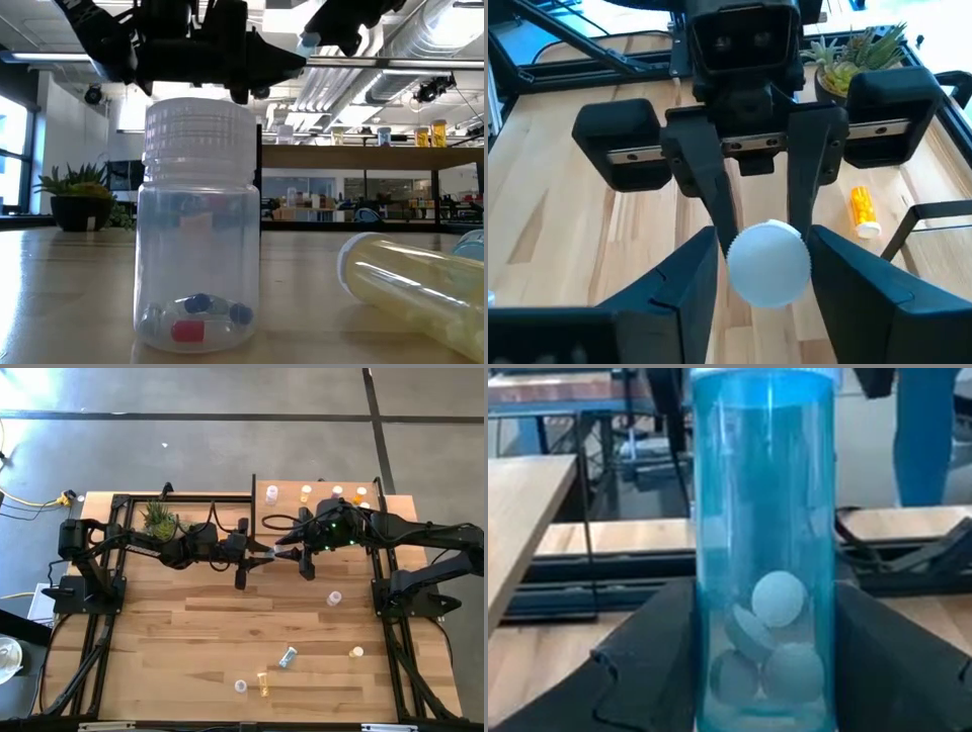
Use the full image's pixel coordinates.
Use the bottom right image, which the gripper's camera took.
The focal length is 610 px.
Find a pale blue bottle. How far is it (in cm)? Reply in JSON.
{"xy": [762, 539], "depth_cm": 8.9}
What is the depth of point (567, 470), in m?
0.411
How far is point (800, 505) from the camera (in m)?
0.090
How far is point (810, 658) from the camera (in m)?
0.090
